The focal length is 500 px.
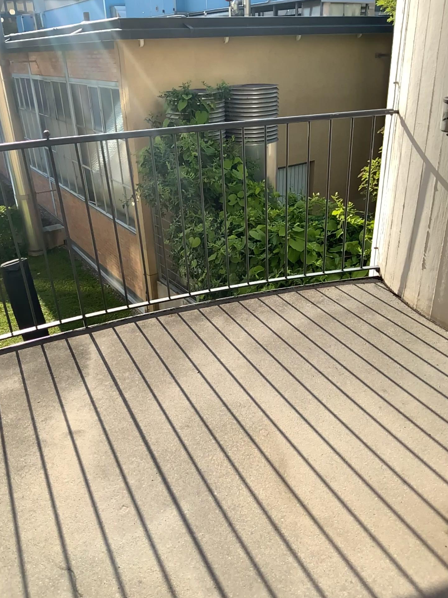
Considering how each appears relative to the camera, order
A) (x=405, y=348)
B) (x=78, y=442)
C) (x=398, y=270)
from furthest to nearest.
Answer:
(x=398, y=270), (x=405, y=348), (x=78, y=442)

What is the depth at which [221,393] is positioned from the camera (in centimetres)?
228

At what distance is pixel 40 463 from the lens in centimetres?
191

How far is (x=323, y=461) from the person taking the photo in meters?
1.90

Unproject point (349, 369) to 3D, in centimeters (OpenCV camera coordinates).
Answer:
(60, 34, 241)

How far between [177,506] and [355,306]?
1684 mm

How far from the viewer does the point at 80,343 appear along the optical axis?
268 centimetres

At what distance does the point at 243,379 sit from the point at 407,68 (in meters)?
1.87

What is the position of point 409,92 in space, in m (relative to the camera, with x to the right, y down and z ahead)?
(0.99, -1.10, 2.66)

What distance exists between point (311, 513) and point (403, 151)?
2.06m

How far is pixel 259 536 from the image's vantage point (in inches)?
63.1

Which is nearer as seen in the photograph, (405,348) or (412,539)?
(412,539)

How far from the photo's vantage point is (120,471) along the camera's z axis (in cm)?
187

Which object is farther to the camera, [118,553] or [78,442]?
[78,442]

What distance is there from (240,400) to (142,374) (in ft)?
1.69

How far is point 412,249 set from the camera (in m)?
2.82

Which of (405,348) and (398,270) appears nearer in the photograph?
(405,348)

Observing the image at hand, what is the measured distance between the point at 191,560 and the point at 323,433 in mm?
751

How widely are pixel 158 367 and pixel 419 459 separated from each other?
4.08 ft

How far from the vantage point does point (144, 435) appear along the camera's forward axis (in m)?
2.04

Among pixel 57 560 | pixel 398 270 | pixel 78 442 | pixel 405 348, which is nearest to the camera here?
pixel 57 560

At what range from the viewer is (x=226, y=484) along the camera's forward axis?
1802 millimetres

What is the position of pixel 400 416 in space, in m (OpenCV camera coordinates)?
(0.74, 0.49, 2.10)
